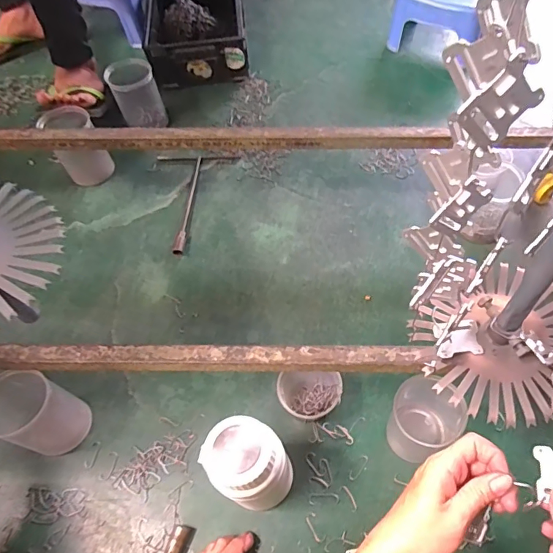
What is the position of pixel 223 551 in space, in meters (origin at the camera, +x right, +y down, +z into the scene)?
(-0.072, 0.385, 0.614)

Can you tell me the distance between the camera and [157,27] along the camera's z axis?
138.7 cm

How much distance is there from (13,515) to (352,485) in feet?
1.710

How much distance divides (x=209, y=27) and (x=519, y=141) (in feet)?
3.160

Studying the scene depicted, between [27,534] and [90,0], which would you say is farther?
[90,0]

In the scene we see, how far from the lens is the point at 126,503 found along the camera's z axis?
2.315ft

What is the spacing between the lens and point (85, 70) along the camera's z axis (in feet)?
4.139

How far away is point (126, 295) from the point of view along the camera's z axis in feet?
3.055

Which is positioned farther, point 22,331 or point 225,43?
point 225,43

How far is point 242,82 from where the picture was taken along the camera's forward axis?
1.295m

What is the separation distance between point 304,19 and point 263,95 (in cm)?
41.7

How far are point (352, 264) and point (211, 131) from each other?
37.7cm

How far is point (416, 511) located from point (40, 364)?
1.886ft

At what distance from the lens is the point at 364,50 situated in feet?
4.371

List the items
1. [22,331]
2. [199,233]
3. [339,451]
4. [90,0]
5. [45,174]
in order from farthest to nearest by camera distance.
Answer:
[90,0], [45,174], [199,233], [22,331], [339,451]

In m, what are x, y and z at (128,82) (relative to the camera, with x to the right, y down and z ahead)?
(-0.339, -0.455, 1.175)

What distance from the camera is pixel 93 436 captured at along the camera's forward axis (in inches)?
30.52

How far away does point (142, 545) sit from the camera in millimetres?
669

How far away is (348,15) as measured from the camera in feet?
4.853

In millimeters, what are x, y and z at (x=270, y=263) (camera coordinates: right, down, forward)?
(-5, -23, 937)

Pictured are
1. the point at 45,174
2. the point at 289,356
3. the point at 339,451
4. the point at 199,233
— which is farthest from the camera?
the point at 45,174

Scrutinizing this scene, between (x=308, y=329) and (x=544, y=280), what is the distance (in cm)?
49.1

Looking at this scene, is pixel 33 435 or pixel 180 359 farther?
pixel 33 435
